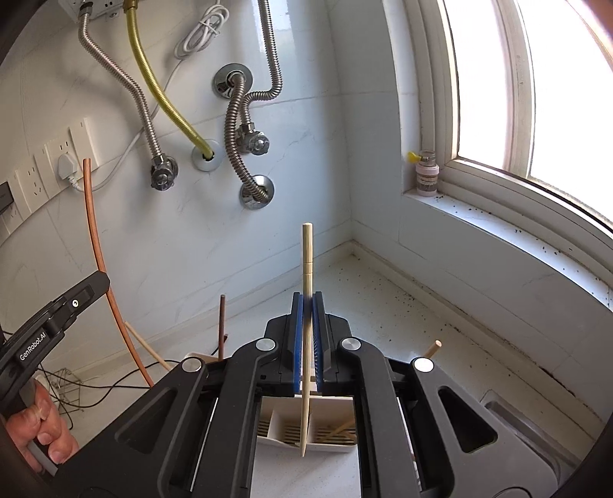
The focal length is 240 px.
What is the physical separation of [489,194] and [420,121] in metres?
0.179

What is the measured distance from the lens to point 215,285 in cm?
45.7

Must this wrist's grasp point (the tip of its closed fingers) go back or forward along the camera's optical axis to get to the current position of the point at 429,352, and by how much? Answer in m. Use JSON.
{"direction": "forward", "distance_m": 0.021}

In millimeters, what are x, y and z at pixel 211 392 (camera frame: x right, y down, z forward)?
(-32, 51, 64)

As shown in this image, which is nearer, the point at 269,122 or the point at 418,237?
the point at 269,122

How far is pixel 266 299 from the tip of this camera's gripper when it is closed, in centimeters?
42.2

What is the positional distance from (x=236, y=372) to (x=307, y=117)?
1.432ft

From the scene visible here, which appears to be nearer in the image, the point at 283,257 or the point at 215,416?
the point at 215,416

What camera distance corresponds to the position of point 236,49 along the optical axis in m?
0.275

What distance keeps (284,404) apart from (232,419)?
204mm

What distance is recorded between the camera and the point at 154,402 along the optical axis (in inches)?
1.83

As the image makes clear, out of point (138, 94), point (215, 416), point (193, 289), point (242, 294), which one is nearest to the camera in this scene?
point (215, 416)

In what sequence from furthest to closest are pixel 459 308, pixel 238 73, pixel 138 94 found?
pixel 459 308, pixel 238 73, pixel 138 94

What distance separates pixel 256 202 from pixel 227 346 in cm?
29.6

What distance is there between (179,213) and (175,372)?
1.164 feet

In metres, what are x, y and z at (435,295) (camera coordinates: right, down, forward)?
(0.262, 0.105, 0.412)

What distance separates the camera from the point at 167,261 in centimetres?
38.0

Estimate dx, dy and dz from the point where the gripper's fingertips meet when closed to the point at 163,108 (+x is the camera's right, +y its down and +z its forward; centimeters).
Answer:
(-19.3, -21.8, 10.9)

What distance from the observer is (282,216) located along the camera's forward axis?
47.1cm

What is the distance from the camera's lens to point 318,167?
1.518 feet

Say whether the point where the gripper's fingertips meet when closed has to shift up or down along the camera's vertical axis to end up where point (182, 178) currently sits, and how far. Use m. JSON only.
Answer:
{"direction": "up", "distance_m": 0.141}

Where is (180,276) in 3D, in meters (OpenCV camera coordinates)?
(-0.240, 0.066, 0.406)

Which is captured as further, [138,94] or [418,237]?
[418,237]

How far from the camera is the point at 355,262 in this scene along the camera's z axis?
0.589 meters

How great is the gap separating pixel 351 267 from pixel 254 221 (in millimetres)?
271

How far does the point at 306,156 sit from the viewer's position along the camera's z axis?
43.8cm

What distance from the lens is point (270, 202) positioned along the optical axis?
44.3 centimetres
